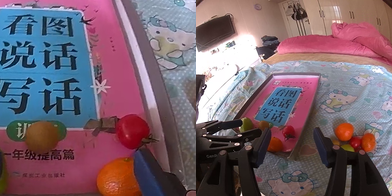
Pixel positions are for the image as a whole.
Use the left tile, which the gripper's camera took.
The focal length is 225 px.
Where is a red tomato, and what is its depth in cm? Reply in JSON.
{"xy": [132, 131], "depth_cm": 17.8}
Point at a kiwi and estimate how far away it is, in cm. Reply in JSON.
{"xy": [42, 136], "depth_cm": 16.6}
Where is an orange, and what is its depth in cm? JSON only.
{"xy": [116, 180], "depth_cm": 14.3}
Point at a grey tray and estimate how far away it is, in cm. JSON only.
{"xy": [160, 104], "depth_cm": 19.8}
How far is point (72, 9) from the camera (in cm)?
28.6
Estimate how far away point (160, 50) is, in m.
0.28
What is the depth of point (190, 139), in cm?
21.4
